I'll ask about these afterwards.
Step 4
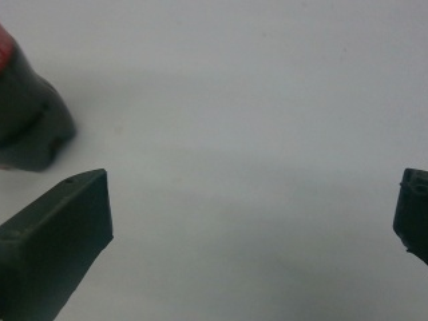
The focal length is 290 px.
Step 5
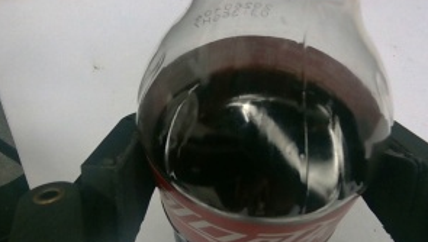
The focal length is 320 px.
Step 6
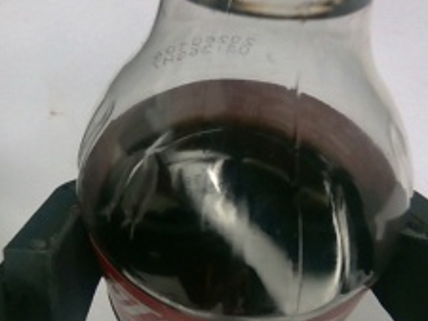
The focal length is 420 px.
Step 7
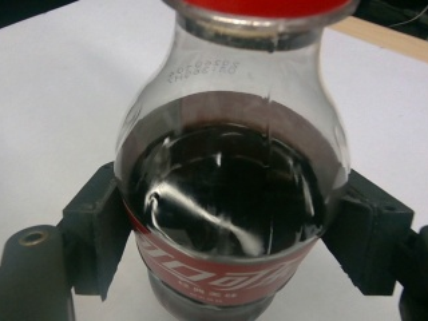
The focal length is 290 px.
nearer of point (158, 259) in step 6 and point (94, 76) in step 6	point (158, 259) in step 6
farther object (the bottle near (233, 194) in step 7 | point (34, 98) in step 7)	point (34, 98) in step 7
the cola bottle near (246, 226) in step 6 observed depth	67 mm
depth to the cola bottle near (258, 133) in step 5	68 mm
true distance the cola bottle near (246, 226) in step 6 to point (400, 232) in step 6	36 mm
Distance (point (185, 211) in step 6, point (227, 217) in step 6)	7 mm
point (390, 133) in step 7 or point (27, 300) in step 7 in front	point (27, 300) in step 7
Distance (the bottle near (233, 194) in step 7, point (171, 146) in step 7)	18 mm
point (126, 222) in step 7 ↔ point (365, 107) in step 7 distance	276 mm
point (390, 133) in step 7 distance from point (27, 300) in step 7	298 mm
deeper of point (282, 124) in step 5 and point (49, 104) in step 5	point (49, 104) in step 5
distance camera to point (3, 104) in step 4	160 mm
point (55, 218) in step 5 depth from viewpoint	64 mm
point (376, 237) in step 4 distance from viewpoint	143 mm
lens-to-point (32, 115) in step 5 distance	264 mm
